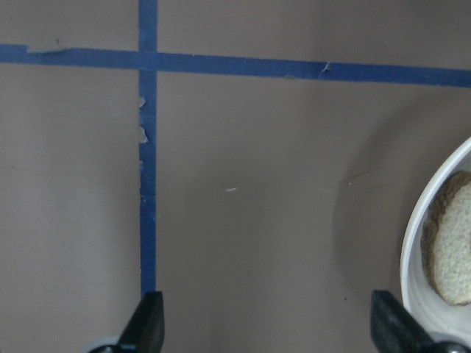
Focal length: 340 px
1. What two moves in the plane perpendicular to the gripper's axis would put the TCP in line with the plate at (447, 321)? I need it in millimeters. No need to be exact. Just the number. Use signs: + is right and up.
+113, -34
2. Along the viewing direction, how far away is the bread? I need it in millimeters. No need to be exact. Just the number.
188
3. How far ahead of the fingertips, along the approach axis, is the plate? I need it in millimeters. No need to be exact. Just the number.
41
